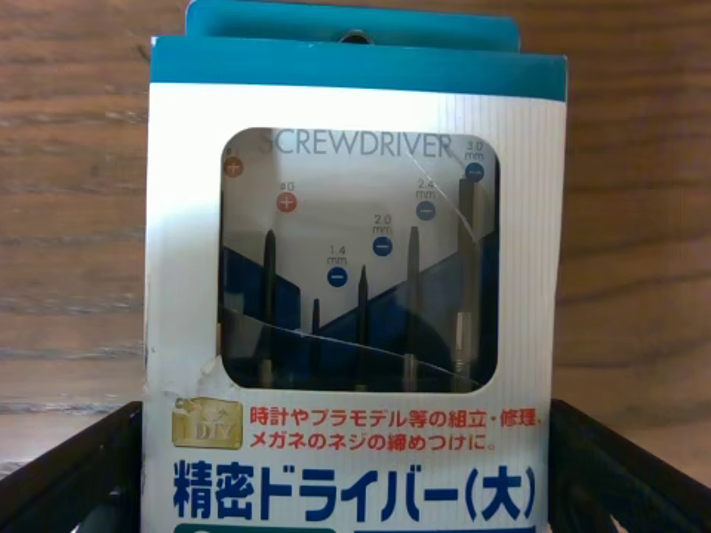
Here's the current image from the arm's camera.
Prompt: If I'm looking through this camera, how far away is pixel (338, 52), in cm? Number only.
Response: 8.0

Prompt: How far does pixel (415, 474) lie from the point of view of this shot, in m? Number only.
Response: 0.081

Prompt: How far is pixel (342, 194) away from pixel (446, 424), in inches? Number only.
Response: 1.7

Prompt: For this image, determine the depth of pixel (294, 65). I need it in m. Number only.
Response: 0.080

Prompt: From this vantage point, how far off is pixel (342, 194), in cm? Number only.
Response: 8.2

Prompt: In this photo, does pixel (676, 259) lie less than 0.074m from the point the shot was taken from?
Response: No

